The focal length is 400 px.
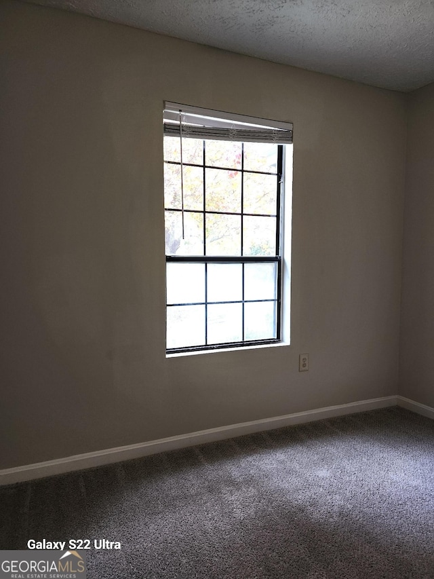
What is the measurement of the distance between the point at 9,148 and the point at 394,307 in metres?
2.92

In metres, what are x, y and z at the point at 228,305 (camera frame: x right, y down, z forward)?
(0.08, 0.11, 2.71)

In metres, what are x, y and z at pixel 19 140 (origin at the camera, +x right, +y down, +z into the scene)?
(-1.00, -0.76, 2.02)

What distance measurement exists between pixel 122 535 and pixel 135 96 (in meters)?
2.22

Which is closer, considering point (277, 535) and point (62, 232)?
point (277, 535)

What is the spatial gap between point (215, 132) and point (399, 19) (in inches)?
44.7

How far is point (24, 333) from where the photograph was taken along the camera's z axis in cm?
209

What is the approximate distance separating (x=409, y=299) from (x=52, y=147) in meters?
2.77

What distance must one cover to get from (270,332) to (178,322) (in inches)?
28.3

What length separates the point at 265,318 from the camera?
9.37 feet

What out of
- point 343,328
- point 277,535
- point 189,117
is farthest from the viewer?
point 343,328

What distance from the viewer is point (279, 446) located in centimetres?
254

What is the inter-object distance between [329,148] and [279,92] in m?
0.53

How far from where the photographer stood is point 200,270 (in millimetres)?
2602

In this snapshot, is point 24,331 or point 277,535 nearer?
point 277,535

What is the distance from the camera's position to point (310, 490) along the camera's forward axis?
2045 mm

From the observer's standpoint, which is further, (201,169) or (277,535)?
(201,169)

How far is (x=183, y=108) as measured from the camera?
2371 millimetres

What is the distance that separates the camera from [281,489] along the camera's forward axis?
6.73ft

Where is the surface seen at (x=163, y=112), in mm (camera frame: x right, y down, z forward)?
(-316, -1037, 2334)

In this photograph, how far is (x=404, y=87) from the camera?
3023 mm

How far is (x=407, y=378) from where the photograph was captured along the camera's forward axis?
10.6 ft

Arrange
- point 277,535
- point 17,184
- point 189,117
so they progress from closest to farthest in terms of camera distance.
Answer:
1. point 277,535
2. point 17,184
3. point 189,117
